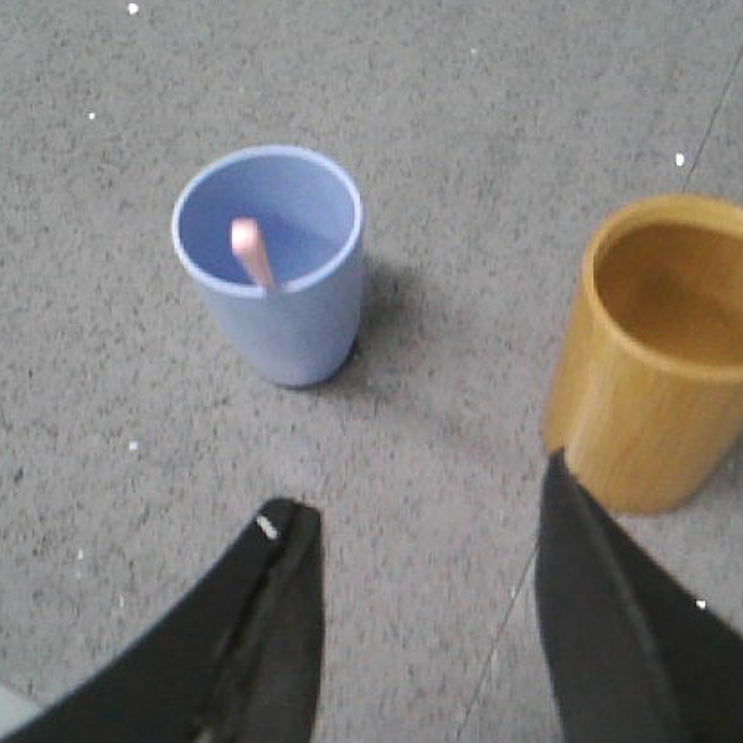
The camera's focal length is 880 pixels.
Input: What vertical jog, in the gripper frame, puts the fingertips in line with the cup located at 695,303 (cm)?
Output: It's 5.5 cm down in the gripper's frame.
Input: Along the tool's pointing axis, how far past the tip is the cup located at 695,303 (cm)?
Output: Close to 25.2 cm.
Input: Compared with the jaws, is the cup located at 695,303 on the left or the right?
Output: Should be right.
